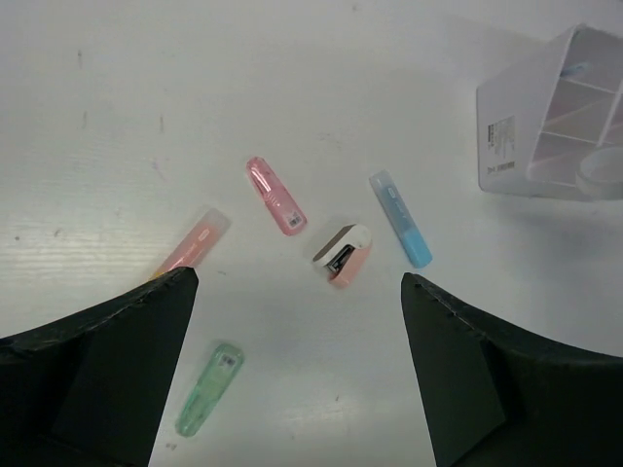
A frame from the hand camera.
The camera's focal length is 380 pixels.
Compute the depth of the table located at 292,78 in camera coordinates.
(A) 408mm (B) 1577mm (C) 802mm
A
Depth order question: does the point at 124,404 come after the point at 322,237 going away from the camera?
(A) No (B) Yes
A
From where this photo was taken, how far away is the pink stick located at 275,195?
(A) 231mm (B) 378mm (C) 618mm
B
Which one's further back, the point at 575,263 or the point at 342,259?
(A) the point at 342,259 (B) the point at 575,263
B
